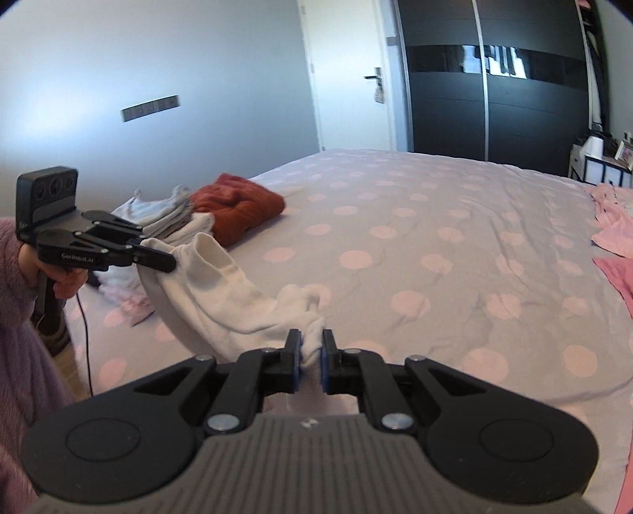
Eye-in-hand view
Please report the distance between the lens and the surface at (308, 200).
The camera is 1.03 m from the surface at (308, 200).
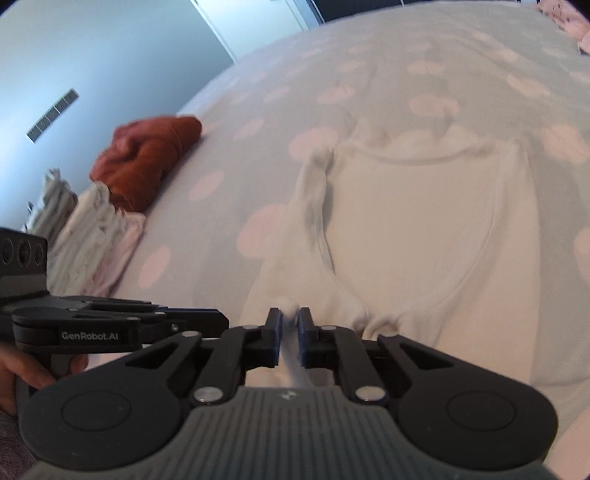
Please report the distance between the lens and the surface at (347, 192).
The camera is 0.27 m from the surface at (347, 192).
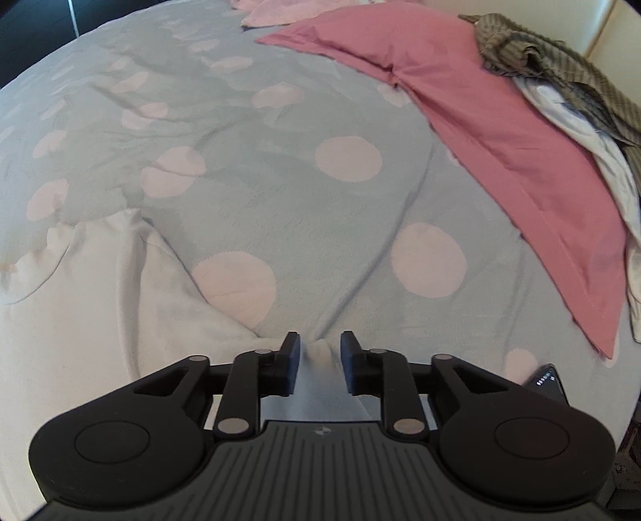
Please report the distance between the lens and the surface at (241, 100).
The camera is 0.34 m from the surface at (241, 100).
